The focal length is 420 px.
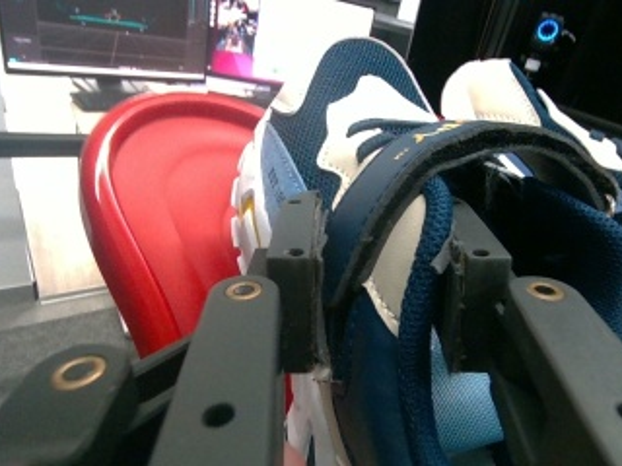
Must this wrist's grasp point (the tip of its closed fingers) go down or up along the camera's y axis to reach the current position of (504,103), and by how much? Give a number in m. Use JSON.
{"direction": "up", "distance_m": 0.058}

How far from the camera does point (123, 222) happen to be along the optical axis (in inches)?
7.31

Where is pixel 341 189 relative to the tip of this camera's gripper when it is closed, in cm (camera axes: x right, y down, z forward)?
(-0.4, -0.8, 1.2)

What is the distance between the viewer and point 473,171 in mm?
117

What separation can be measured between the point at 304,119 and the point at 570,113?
1.275 metres

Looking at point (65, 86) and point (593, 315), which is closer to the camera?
point (593, 315)

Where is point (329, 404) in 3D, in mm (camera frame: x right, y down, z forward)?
(4, 40, 97)

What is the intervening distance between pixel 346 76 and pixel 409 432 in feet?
0.438

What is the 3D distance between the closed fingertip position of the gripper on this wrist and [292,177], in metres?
0.035

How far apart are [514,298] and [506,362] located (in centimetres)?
1.2

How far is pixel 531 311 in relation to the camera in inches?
2.59

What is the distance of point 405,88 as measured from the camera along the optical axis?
0.177 metres

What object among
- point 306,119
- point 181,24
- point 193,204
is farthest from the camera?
point 181,24

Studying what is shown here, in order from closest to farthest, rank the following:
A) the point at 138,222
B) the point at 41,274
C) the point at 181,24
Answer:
the point at 138,222 → the point at 181,24 → the point at 41,274

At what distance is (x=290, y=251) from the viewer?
0.282 feet

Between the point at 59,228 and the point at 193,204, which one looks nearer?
the point at 193,204

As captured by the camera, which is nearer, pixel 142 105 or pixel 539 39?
pixel 142 105

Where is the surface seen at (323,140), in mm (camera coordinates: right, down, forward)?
(4, -31, 140)

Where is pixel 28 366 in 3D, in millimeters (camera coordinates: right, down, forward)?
(-857, 405, 1345)

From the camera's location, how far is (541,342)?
0.059 m

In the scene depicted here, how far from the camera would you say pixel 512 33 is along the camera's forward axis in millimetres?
1243

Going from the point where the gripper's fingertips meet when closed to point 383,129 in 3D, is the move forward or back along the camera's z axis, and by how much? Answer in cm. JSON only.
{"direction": "forward", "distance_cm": 2.8}

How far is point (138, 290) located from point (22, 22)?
136.9 cm

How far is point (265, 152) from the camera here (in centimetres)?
16.0

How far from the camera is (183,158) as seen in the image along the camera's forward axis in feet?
0.731

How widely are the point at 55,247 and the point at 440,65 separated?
1.704 m

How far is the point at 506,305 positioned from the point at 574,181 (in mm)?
45
